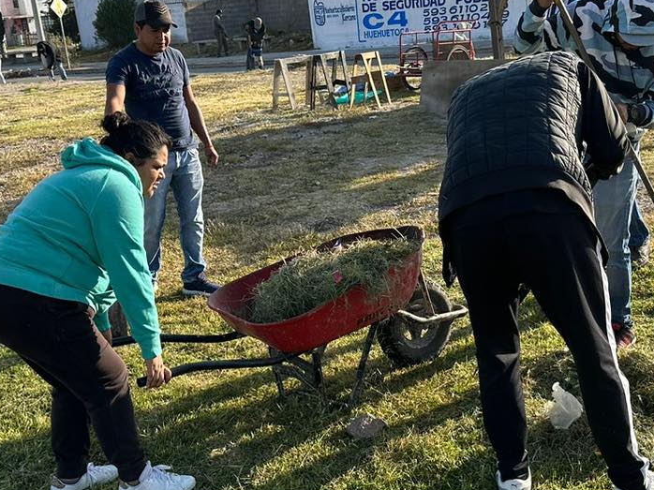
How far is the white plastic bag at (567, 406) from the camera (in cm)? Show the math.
Opposite edges: (558, 382), (558, 430)
True size ~ 20.8 cm
Apparent size = 430 - 382 = 48 px
Focal length ~ 830 px
Depth = focal length * true size / apparent size = 830 * 20.8 / 48 = 359.7 cm
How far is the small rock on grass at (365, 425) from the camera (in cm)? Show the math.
Opposite edges: (346, 426), (386, 426)
True size ~ 18.5 cm
Apparent size = 386 - 346 = 40 px
Depth = focal length * true size / apparent size = 830 * 18.5 / 40 = 383.9 cm
